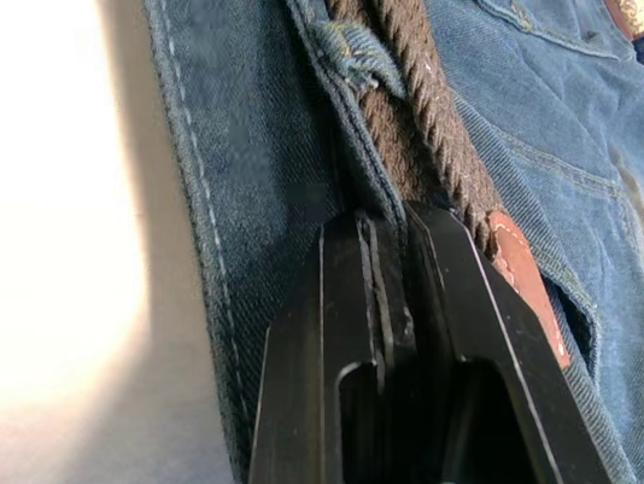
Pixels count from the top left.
[request] What distance separates the spot at (101, 290) from the camera?
A: 8.0 centimetres B: 16.2 centimetres
[reply] A
[request] Now determine: the spot at (265, 59) or the spot at (78, 228), which is farther from the camera?
A: the spot at (78, 228) B: the spot at (265, 59)
[reply] B
[request] For this image, determine the depth of the spot at (105, 239).
A: 5.6 centimetres B: 12.2 centimetres C: 8.3 centimetres
[reply] C
[request] Please report the distance between the lens and the spot at (93, 290).
A: 31.4 centimetres B: 8.0 centimetres C: 62.4 centimetres D: 15.8 centimetres
[reply] B
[request] Depth to the spot at (520, 213), please.
A: 45.3 centimetres B: 13.3 centimetres C: 24.6 centimetres
[reply] B
[request] Give the depth of the spot at (15, 161) relative to the camera.
A: 36.7 centimetres B: 17.1 centimetres C: 7.9 centimetres D: 3.7 centimetres
[reply] C
[request] What distance is there between the spot at (101, 290) and the spot at (78, 228)?
A: 1.1 centimetres B: 2.2 centimetres C: 8.2 centimetres D: 4.2 centimetres
[reply] A
